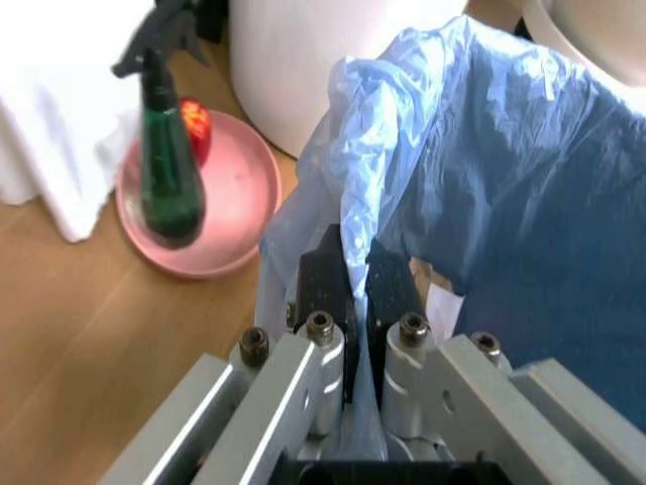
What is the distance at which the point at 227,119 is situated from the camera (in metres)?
0.49

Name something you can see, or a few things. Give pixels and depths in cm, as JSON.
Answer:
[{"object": "pink dish", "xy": [238, 202], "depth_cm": 46.3}, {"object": "green spray bottle", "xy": [167, 172], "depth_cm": 34.9}]

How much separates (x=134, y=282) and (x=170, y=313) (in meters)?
0.05

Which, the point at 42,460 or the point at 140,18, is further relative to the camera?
the point at 140,18

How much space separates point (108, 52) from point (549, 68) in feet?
1.28

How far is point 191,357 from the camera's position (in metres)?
0.38

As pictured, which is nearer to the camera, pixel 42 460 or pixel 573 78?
pixel 573 78

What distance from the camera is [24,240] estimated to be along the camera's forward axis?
37.9cm

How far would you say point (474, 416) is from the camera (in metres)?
0.07

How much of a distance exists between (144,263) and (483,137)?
0.39m

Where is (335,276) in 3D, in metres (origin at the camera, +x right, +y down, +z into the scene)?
(0.005, 0.007, 0.107)

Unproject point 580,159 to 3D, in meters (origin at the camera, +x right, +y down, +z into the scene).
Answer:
(0.149, -0.037, 0.186)

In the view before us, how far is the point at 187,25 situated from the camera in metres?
0.29

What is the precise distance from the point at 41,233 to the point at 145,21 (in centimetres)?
26.0

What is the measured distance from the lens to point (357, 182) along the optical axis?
4.51 inches

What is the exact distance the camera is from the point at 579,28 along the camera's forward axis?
28.95 inches

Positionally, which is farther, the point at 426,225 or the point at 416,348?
the point at 426,225

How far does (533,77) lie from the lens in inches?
6.43
